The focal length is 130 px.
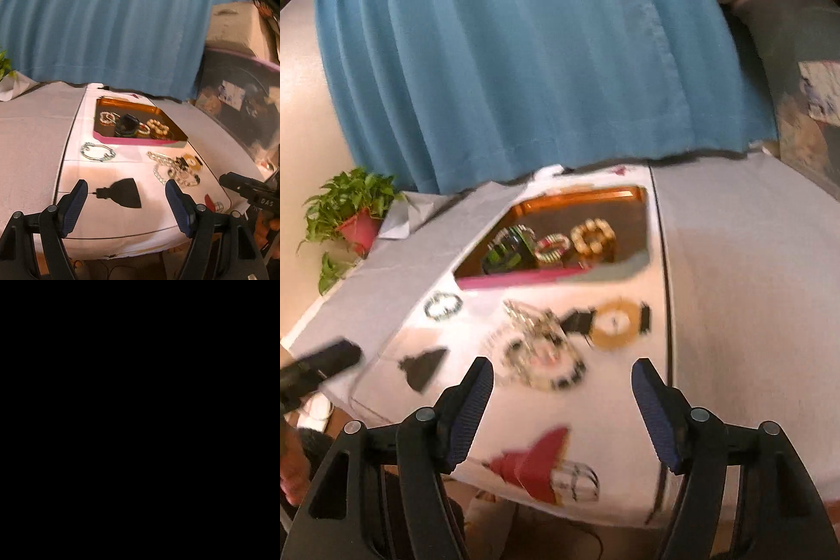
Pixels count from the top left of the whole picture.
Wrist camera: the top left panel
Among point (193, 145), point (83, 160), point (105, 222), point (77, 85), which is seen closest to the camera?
point (105, 222)

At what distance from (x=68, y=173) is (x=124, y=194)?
9.3 centimetres

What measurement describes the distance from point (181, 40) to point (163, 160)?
2.111ft

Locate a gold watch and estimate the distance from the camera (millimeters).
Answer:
[191, 162], 294 millimeters

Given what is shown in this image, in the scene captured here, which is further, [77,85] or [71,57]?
[77,85]

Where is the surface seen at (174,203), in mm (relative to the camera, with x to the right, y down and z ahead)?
(27, 46, 88)

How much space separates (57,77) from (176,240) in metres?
0.79

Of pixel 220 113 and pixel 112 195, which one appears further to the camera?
pixel 220 113

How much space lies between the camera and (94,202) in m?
0.16

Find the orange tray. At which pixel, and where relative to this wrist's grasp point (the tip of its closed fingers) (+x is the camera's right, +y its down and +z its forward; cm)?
(172, 127), offset (12.0, -8.2, 29.1)

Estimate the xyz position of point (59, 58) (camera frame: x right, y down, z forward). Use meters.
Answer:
(-0.394, -0.424, 0.487)

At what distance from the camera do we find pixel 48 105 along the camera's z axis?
362 millimetres

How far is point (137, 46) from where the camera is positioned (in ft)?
1.71

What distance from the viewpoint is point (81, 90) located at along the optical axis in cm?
55.8

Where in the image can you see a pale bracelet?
(107,117)

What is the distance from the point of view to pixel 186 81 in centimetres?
68.8

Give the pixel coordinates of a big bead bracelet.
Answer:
[157,127]

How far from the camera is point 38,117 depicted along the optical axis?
28.6cm

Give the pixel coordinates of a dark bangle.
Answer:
(127, 127)

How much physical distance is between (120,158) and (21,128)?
0.26m

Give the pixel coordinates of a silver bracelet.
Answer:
(97, 152)

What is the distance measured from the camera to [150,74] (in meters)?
0.61

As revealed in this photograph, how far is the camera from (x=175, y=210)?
0.09 metres
